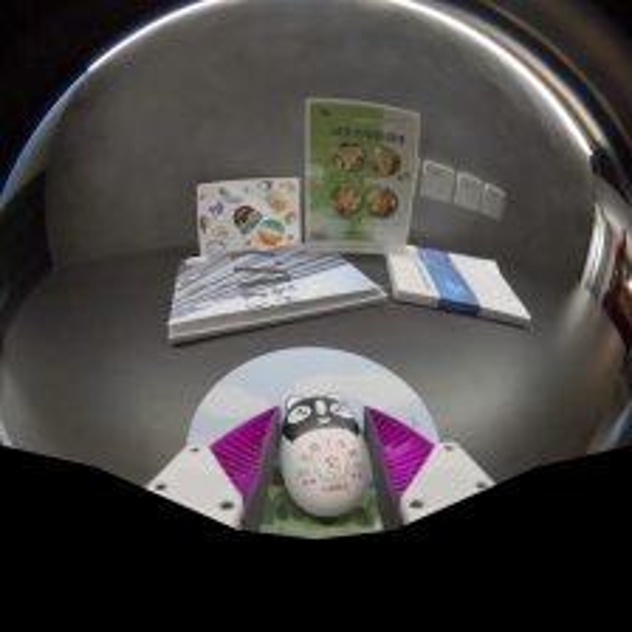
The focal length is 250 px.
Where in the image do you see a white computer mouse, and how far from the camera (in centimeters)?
(314,458), 13.6 centimeters

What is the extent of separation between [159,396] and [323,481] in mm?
181

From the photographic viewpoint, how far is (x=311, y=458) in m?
0.137

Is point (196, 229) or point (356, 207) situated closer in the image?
point (356, 207)

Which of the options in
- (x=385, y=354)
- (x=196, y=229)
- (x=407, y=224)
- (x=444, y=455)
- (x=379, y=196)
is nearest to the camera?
(x=444, y=455)

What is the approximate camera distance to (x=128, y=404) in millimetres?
184

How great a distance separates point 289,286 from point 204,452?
0.937ft

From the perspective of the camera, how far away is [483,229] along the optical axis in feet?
1.780

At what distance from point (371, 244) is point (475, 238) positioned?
0.347 meters

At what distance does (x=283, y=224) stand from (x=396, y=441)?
18.04 inches

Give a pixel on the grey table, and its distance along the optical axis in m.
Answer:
[114,354], 0.234 m

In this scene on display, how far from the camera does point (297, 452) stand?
0.144 metres

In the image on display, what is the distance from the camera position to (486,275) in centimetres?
45.0

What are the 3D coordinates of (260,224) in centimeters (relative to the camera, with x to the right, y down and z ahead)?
(-11.1, -18.3, 46.5)

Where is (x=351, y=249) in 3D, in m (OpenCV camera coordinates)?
(0.070, -0.132, 0.482)

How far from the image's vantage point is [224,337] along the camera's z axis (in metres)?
0.284

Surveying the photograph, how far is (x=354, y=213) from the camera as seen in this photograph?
0.439m

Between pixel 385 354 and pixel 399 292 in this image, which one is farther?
pixel 399 292

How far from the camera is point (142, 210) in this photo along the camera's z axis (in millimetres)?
433
